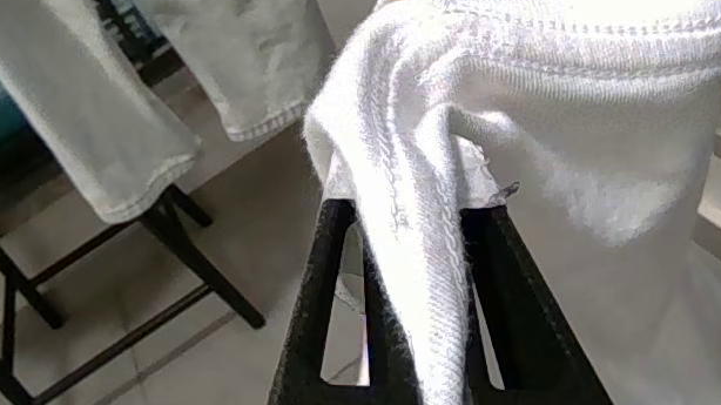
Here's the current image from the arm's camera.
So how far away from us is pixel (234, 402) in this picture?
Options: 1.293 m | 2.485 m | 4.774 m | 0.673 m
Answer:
1.293 m
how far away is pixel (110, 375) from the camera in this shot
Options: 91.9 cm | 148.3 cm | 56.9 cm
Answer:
148.3 cm
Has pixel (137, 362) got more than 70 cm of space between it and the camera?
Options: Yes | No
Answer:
Yes
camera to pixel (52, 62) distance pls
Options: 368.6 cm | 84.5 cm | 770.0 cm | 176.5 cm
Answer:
84.5 cm
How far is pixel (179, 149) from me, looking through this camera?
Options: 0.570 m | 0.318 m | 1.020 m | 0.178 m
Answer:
1.020 m
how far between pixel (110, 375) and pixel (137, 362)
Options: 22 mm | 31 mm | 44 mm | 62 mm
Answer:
62 mm
